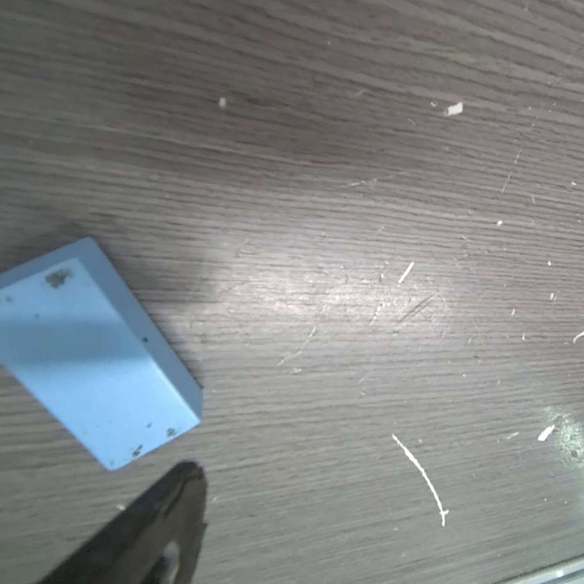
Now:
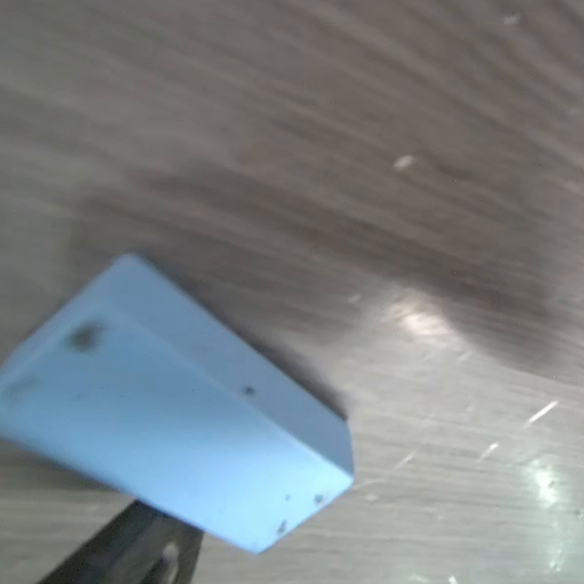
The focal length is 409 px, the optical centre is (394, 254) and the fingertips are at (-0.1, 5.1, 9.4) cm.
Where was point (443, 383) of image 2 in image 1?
[315, 261]
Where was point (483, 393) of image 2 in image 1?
[350, 265]
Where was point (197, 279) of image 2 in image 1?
[106, 213]
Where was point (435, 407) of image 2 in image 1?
[317, 282]
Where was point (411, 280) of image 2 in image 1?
[260, 185]
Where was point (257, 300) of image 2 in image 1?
[153, 221]
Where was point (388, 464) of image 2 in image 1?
[299, 338]
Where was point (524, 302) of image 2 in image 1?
[352, 187]
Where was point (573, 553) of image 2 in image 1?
[490, 396]
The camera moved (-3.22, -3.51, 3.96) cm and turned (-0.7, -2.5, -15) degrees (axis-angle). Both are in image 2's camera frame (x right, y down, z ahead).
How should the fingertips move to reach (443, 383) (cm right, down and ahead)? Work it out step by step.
In image 1: (315, 261)
Lens distortion: small
Without the rotation = (315, 261) rotated by (0.7, 2.5, 15) degrees = (335, 238)
Parallax in y = 238 - 383 = -145 px
Pixels from centre = 238 - 254 = -16 px
Depth = (focal length * move down - pixels from centre * move ahead) / parallax = (409 * (-3.51) - (-16) * 3.96) / (-145) = (-1435.59 - (-63.36)) / (-145) = -1372.23 / (-145) = 9.5 cm
Right of the camera ~ 1.1 cm
Down from the camera ~ 2.8 cm
Offset = (right, down, depth) - fingertips = (1.1, 2.8, 9.5) - (-0.1, 5.1, 9.4) = (1.2, -2.3, 0.1) cm
Between the fingers? no
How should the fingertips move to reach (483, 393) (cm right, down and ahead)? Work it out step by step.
In image 1: (350, 265)
Lens distortion: small
Without the rotation = (350, 265) rotated by (0.7, 2.5, 15) degrees = (367, 251)
Parallax in y = 251 - 393 = -142 px
Pixels from centre = 251 - 254 = -3 px
Depth = (focal length * move down - pixels from centre * move ahead) / parallax = (409 * (-3.51) - (-3) * 3.96) / (-142) = (-1435.59 - (-11.88)) / (-142) = -1423.71 / (-142) = 10.0 cm
Right of the camera ~ 2.2 cm
Down from the camera ~ 3.2 cm
Offset = (right, down, depth) - fingertips = (2.2, 3.2, 10.0) - (-0.1, 5.1, 9.4) = (2.3, -1.9, 0.6) cm
Between the fingers? maybe
